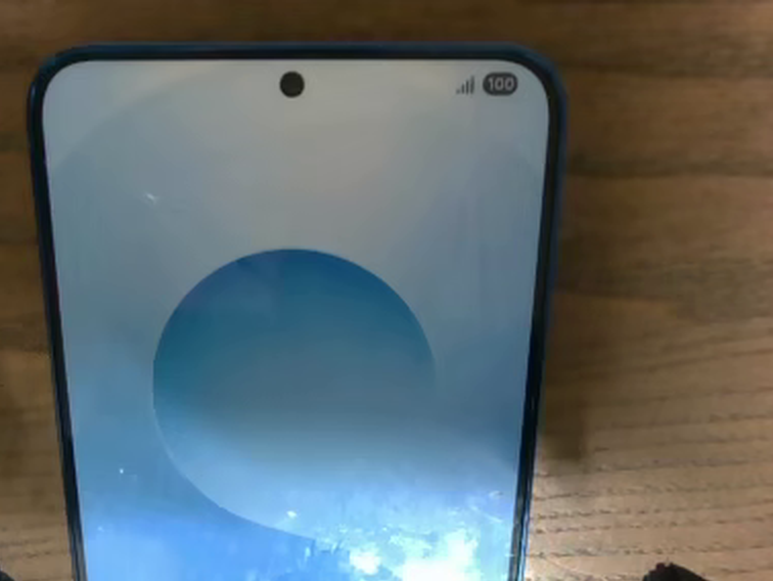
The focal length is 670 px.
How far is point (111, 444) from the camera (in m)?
0.10
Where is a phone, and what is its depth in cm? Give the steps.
Position in the image: (297, 193)
Edges: (56, 390), (538, 390)
Span in pixels = 538 - 56 = 482 px
True span ≈ 7.4 cm
Distance from the camera = focal length × true span / span in pixels = 670 × 7.4 / 482 = 10.3 cm
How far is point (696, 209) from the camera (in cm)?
10.2
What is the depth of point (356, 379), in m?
0.10
